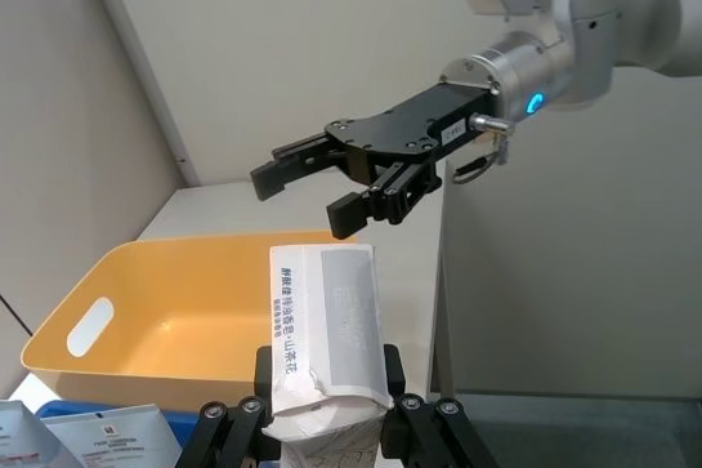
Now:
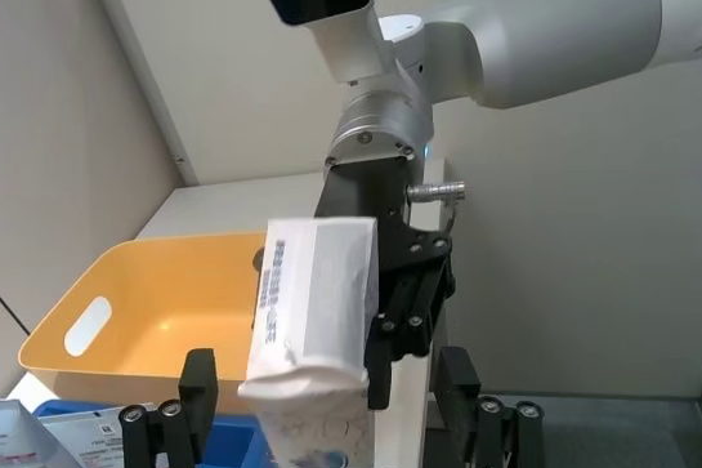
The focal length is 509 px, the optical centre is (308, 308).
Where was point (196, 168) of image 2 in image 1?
[198, 168]
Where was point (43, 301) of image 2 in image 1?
[45, 301]
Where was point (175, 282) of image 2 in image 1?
[177, 283]
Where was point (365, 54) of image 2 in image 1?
moved
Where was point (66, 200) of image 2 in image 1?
[68, 201]
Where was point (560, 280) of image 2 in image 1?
[562, 281]
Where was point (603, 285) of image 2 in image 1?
[605, 286]
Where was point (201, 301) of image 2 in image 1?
[203, 301]
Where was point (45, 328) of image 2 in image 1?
[48, 328]
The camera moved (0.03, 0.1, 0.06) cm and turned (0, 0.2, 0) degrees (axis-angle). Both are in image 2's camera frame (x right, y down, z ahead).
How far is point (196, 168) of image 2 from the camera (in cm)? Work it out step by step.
In image 1: (198, 168)
Lens distortion: small
Corrected for the turn = (198, 168) rotated by (0, -0.2, 0) degrees = (196, 168)
Disparity in x = 196 - 196 = 0 px, too small to triangulate
Estimated depth ≈ 87.1 cm
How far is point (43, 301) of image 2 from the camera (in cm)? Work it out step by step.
In image 1: (45, 301)
Lens distortion: small
Corrected for the turn = (45, 301) rotated by (0, -0.2, 0) degrees = (43, 301)
Disparity in x = 43 - 43 = 0 px, too small to triangulate
Estimated depth ≈ 60.7 cm
